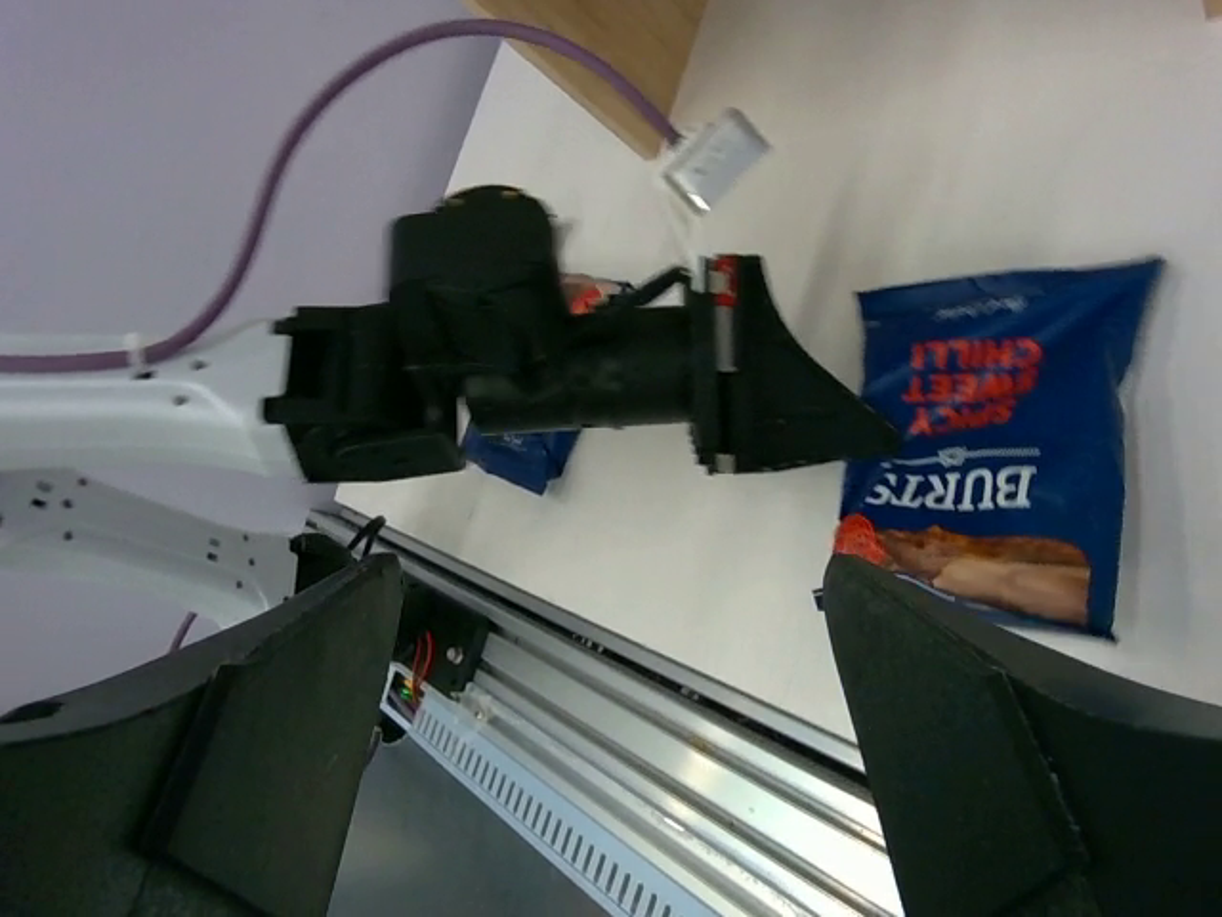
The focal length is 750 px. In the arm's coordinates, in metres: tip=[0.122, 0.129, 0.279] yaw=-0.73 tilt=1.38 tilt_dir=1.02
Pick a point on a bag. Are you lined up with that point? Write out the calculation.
Bag: at (995, 371)
Where the gripper would land if lowered vertically: (1025, 701)
Gap right in the picture ≈ 0.029 m, ignoring height (the point only appears left of the landing spot because of the viewpoint)
Gap up in the picture ≈ 0.140 m
Picture right, in the arm's axes = (cos(yaw), sin(yaw)) = (cos(-0.73), sin(-0.73)) = (0.745, -0.667)
Picture up, in the arm's axes = (-sin(yaw), cos(yaw)) = (0.667, 0.745)
Move = gap right × picture right + gap up × picture up = 0.029 × (0.745, -0.667) + 0.140 × (0.667, 0.745) = (0.115, 0.085) m
New position = tip + move = (0.122, 0.129) + (0.115, 0.085) = (0.237, 0.214) m
Length of the move = √(0.115² + 0.085²) = 0.143 m
Lined up (within 0.02 m)? 0.143 ≥ 0.02, so no
